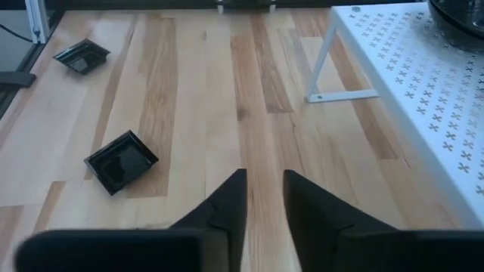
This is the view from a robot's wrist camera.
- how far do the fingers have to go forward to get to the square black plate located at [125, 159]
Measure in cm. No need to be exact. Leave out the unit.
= 17
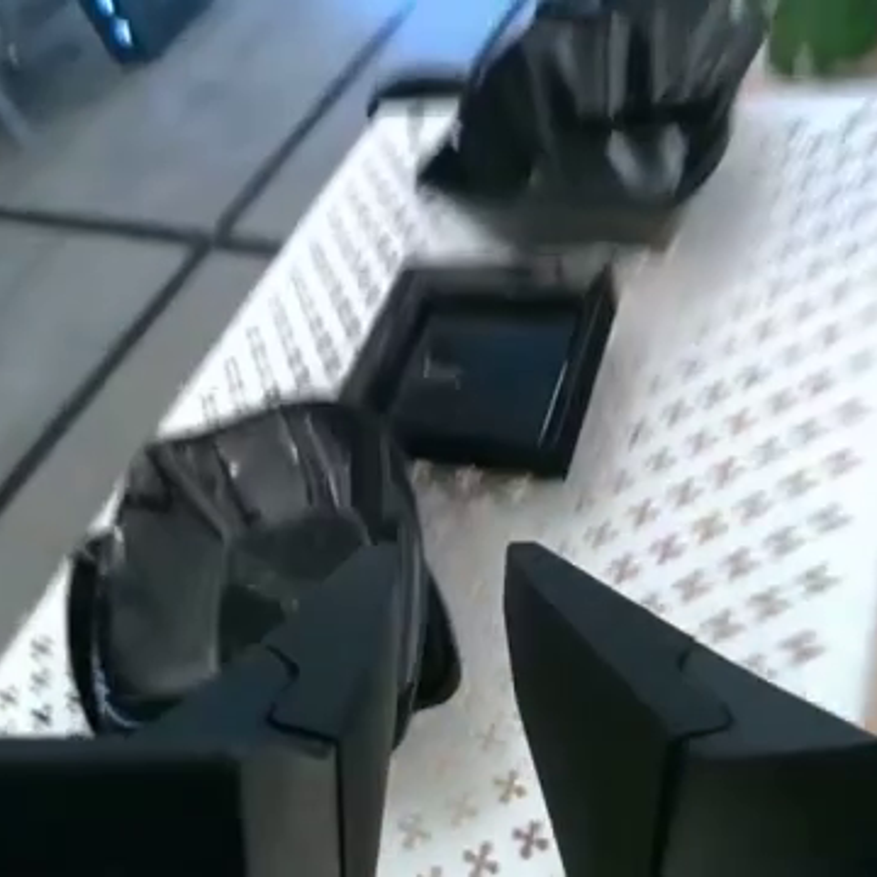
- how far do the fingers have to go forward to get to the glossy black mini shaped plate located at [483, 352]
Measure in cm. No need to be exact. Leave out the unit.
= 12
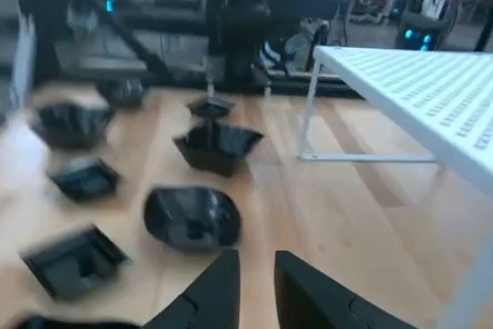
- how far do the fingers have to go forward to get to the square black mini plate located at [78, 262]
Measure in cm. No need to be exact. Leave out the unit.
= 16
